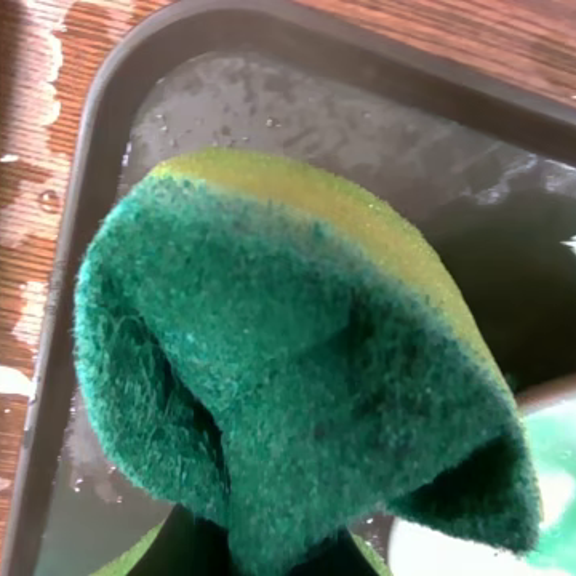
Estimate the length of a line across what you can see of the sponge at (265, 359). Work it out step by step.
Physical size ≈ 5.6 cm
Opposite edges: (78, 377), (480, 340)
Apparent size = √((480 - 78)² + (377 - 340)²) = 404 px
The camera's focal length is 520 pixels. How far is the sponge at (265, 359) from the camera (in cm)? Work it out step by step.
Depth = focal length · physical size / apparent size = 520 · 5.6 / 404 = 7.2 cm
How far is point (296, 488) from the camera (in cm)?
6.6
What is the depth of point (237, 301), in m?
0.07
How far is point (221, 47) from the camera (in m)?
0.16
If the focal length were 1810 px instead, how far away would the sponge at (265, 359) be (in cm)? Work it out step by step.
Depth = focal length · physical size / apparent size = 1810 · 5.6 / 404 = 25.1 cm
